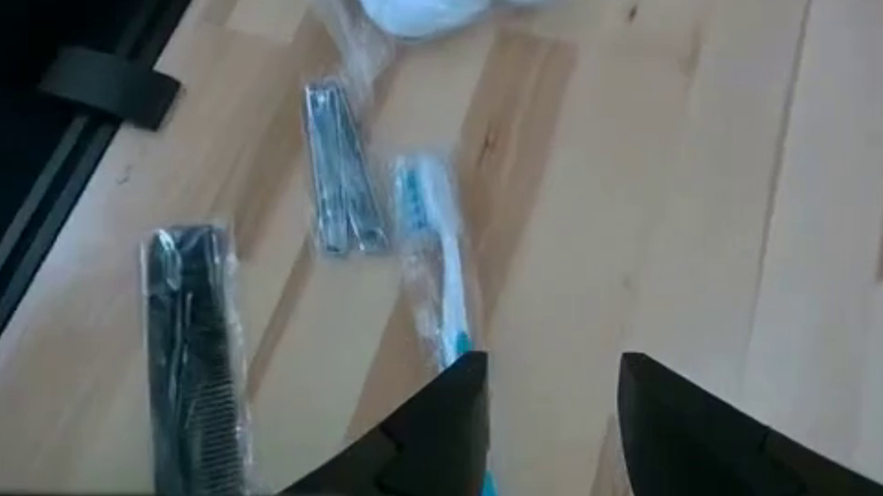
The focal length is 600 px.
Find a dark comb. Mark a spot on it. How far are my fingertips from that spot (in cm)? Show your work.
Where the fingertips would meet: at (556, 376), depth ≈ 10.9 cm
Dark comb: at (190, 348), depth ≈ 22.4 cm
Ahead = object depth − fingertip depth = 22.4 − 10.9 = 11.5 cm
Right of the fingertips ≈ -12.7 cm
Down from the fingertips ≈ 0.9 cm
Total distance = √(ahead² + right² + down²) = √(11.5² + (-12.7)² + 0.9²) = 17.2 cm
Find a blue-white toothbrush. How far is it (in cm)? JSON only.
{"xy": [426, 197], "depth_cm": 23.1}
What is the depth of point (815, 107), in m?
0.257
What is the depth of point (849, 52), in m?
0.266
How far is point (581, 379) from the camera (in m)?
0.222
